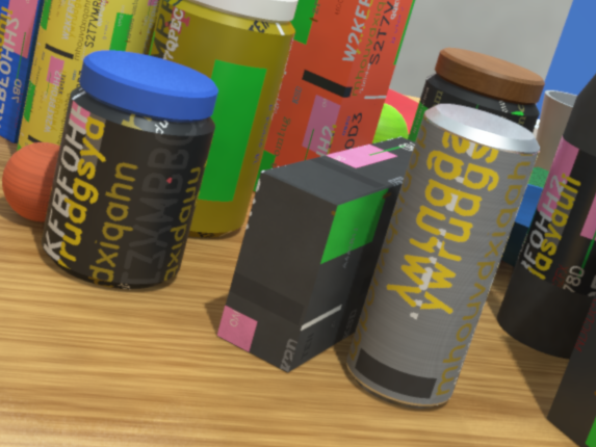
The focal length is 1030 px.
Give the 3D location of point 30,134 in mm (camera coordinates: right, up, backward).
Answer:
(-157, 52, -609)

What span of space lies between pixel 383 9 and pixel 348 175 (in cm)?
19.1

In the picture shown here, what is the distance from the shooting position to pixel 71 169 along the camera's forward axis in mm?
492

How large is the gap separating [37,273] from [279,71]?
0.178 metres

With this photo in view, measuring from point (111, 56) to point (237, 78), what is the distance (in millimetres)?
81

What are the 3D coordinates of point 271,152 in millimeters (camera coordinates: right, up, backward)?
(-17, 48, -689)

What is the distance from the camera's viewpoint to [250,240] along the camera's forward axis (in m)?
0.470

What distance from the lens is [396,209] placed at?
0.460m

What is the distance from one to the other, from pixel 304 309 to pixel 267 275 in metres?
0.023

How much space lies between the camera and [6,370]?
41.5cm

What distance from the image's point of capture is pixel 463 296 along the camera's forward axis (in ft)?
1.481

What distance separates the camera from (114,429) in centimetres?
39.5

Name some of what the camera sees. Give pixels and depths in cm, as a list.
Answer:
- box [312,252]: 45.5 cm
- jar [129,169]: 48.1 cm
- can [440,254]: 44.3 cm

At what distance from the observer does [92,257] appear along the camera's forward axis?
0.497 m

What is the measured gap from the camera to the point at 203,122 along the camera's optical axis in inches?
19.65
